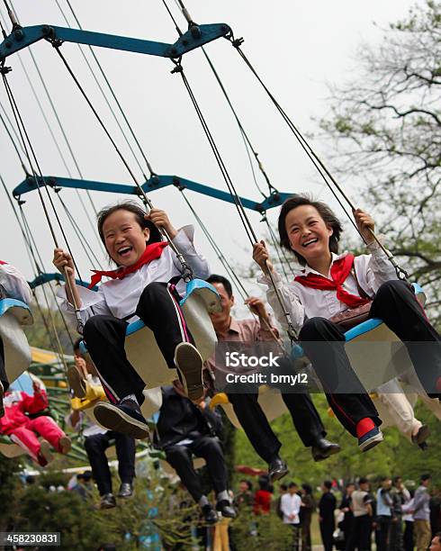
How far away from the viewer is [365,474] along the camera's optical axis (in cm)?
3884

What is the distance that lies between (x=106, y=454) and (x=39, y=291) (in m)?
2.21

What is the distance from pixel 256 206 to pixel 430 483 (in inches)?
444

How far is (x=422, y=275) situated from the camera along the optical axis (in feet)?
52.4

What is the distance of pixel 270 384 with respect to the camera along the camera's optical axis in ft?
23.5

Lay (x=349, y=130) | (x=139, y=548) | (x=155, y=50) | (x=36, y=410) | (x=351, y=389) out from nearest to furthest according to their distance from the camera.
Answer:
(x=351, y=389)
(x=155, y=50)
(x=36, y=410)
(x=139, y=548)
(x=349, y=130)

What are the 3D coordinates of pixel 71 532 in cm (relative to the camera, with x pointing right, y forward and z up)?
(-207, 1399, -358)

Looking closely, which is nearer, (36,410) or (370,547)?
(36,410)

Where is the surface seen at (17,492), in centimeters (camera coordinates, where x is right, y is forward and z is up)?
(-297, 1469, -316)

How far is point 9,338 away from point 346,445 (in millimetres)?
24819

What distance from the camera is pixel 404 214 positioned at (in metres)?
16.2

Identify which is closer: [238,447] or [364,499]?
[364,499]

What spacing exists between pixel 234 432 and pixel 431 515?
4204 mm

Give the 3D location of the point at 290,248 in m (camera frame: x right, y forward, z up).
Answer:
(0.47, 6.71, 0.18)

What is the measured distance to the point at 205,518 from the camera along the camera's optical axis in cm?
959

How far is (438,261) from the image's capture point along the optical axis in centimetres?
1597

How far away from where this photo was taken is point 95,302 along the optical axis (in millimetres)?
6473

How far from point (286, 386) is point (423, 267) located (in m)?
9.49

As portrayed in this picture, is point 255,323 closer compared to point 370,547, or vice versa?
point 255,323

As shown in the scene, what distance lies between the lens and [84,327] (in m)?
6.03

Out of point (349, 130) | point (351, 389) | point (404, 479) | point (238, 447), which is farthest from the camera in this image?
point (238, 447)

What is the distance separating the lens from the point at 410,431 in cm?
771

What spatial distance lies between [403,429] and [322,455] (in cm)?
143
